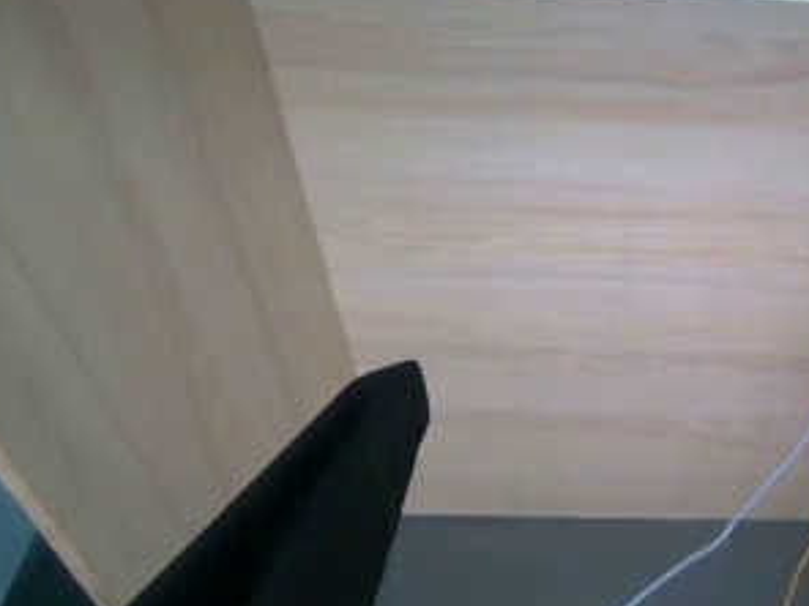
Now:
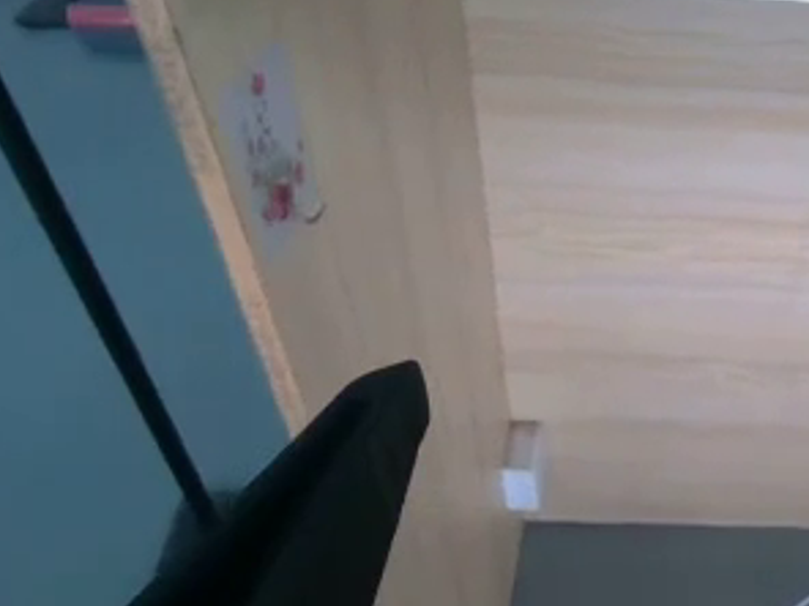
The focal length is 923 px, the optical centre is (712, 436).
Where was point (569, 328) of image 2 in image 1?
[409, 320]
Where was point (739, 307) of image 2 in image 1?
[573, 296]
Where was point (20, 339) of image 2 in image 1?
out of view
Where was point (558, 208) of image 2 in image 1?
[376, 200]
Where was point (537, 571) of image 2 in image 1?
[405, 563]
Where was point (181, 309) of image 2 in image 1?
hidden
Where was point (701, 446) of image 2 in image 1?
[560, 437]
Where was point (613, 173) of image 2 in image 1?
[424, 164]
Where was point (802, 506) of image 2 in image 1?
[673, 497]
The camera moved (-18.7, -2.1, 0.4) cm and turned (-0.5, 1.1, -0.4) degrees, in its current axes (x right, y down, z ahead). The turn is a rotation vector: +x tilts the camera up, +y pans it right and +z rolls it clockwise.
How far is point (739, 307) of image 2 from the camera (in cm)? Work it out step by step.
Match in image 1: (573, 296)
Lens distortion: small
With the camera's turn undone = (573, 296) rotated by (0.5, -1.1, 0.4) degrees = (556, 286)
Shift in x = 556 - 739 = -183 px
Pixels from centre = 556 - 712 = -156 px
Depth = (focal length × move right - pixels from centre × move ahead) / shift = (923 × (-18.7) - (-156) × 0.4) / (-183) = (-17260.1 - (-62.4)) / (-183) = -17197.7 / (-183) = 94.0 cm
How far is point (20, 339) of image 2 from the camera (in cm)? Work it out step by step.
Match in image 1: out of view, so can't triangulate
Depth ≈ 137.3 cm
